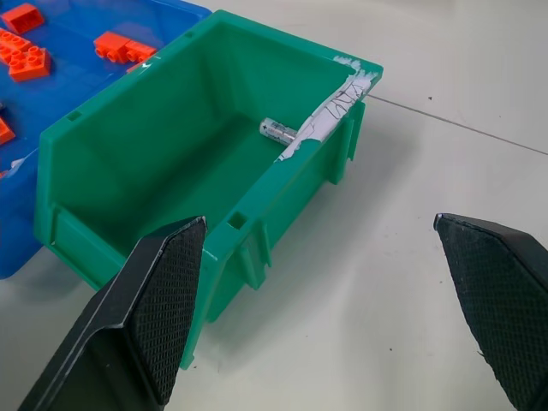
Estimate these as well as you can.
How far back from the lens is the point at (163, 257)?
It's roughly 0.072 m from the lens.
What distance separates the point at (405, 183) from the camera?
Estimated at 0.240 m.
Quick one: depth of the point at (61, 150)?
Roughly 0.182 m from the viewpoint.
